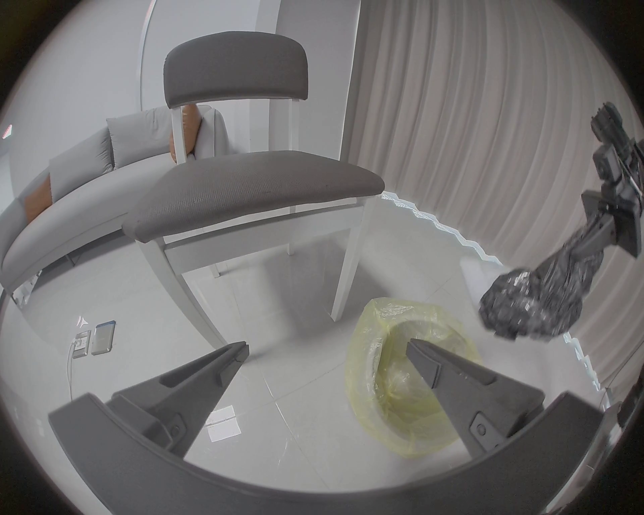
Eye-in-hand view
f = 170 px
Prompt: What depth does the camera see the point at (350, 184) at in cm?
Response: 23.0

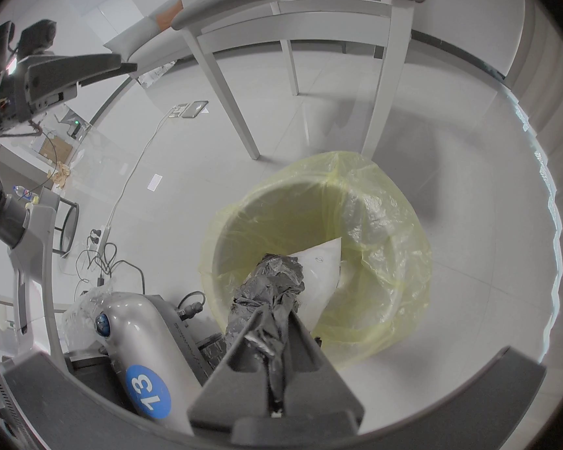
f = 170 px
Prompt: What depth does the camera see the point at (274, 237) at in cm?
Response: 26.0

